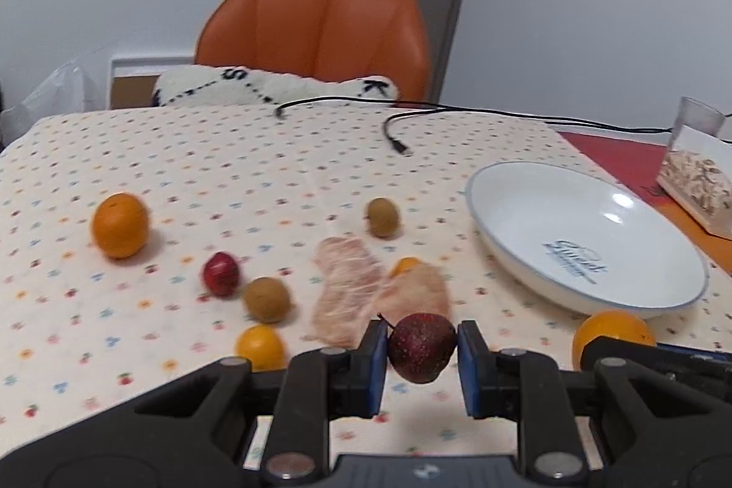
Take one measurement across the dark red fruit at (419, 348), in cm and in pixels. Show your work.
Actual span ≈ 2.3 cm
Edges: (405, 378), (435, 314)
Apparent span = √((435 − 405)² + (378 − 314)²) = 71 px
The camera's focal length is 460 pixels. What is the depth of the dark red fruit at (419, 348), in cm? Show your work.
Depth = focal length × actual span / apparent span = 460 × 2.3 / 71 = 14.9 cm
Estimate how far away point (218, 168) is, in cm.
37.4
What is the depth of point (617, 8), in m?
1.065
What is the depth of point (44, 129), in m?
0.369
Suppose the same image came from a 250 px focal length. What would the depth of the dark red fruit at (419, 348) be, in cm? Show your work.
Depth = focal length × actual span / apparent span = 250 × 2.3 / 71 = 8.1 cm
